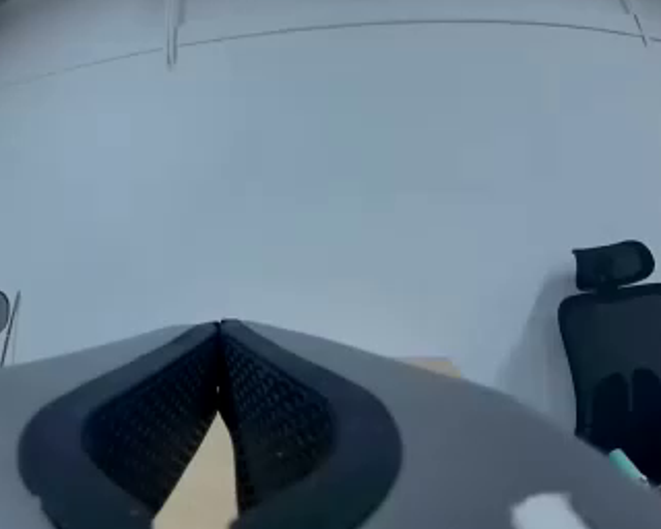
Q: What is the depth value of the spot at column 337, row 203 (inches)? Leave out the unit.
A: 50.1
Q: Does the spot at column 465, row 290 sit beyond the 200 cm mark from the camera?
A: No.
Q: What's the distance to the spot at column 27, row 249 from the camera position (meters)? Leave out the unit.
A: 1.218
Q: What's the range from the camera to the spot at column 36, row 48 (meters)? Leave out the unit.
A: 1.099
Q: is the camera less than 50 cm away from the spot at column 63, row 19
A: No.
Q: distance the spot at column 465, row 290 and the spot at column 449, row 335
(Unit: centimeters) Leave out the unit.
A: 18.5
